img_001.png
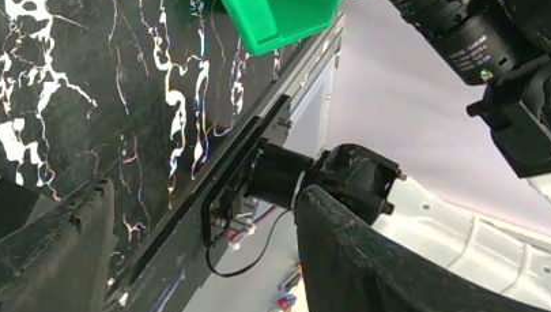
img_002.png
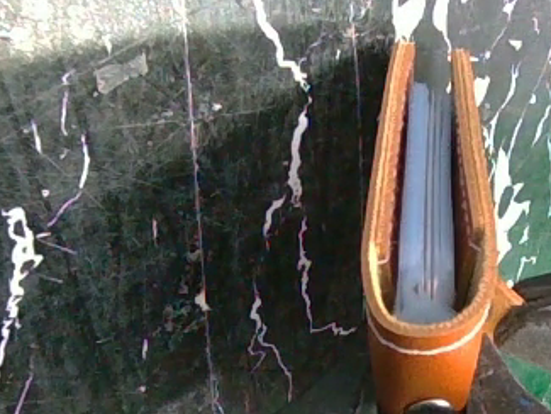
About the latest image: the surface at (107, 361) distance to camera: 128 millimeters
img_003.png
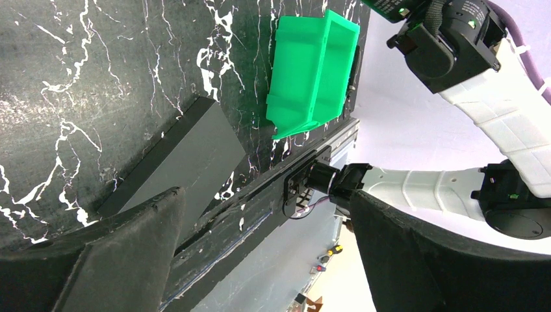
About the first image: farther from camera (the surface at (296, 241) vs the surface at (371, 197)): the surface at (296, 241)
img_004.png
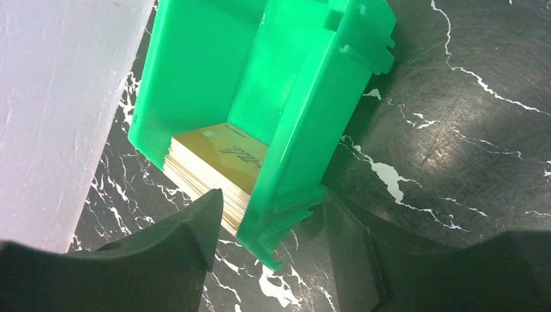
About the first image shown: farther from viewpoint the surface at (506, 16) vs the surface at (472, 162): the surface at (472, 162)
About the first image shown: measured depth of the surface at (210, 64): 474 millimeters
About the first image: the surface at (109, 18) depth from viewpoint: 325 millimeters
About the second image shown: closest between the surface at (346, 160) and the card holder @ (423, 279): the card holder @ (423, 279)
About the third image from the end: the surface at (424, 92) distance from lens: 126 millimeters
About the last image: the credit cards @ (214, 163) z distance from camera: 185 millimeters
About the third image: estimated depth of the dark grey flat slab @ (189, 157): 299 millimeters
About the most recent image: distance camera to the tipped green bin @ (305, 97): 117 millimeters
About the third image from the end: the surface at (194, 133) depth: 121 millimeters
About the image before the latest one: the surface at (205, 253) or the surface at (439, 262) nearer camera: the surface at (439, 262)
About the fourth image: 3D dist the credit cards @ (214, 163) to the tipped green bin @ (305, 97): 90 millimeters
